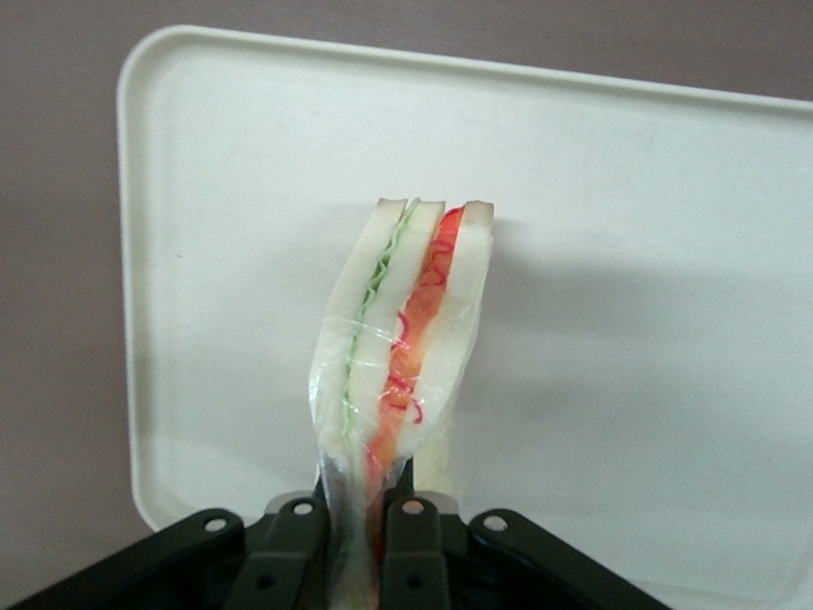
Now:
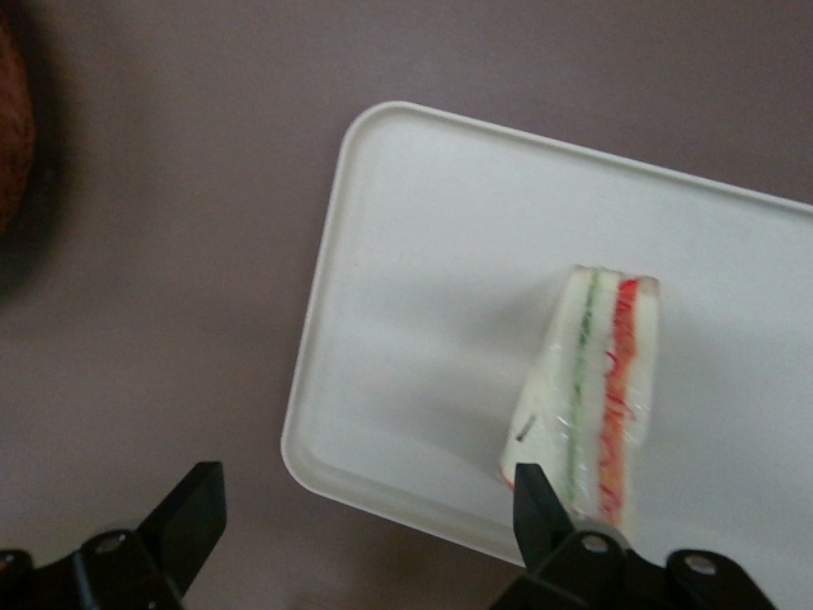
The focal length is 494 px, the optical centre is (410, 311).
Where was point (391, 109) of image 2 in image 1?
[173, 39]
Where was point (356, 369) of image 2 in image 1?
[208, 387]
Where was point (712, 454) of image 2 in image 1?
[650, 419]
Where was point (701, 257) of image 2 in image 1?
[600, 179]
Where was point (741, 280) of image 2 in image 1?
[652, 201]
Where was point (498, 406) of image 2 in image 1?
hidden
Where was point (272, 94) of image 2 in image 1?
[9, 38]
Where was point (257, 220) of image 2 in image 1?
[38, 216]
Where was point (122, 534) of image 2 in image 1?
on the gripper
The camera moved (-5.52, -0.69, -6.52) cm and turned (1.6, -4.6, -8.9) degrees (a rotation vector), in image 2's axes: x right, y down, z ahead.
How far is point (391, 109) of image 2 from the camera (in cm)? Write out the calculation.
In image 1: (173, 39)
Lens distortion: small
Without the rotation = (173, 39) rotated by (-1.6, 4.6, 8.9) degrees = (264, 36)
Parallax in x = 264 - 391 = -127 px
Pixels from centre = 264 - 410 = -146 px
Depth = (focal length * move right - pixels from centre * move ahead) / parallax = (494 * (-5.52) - (-146) * (-6.52)) / (-127) = (-2726.88 - 951.92) / (-127) = -3678.8 / (-127) = 29.0 cm
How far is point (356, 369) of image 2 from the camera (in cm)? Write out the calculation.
In image 1: (208, 387)
Lens distortion: small
Without the rotation = (208, 387) rotated by (-1.6, 4.6, 8.9) degrees = (242, 370)
Parallax in x = 242 - 356 = -114 px
Pixels from centre = 242 - 410 = -168 px
Depth = (focal length * move right - pixels from centre * move ahead) / parallax = (494 * (-5.52) - (-168) * (-6.52)) / (-114) = (-2726.88 - 1095.36) / (-114) = -3822.24 / (-114) = 33.5 cm
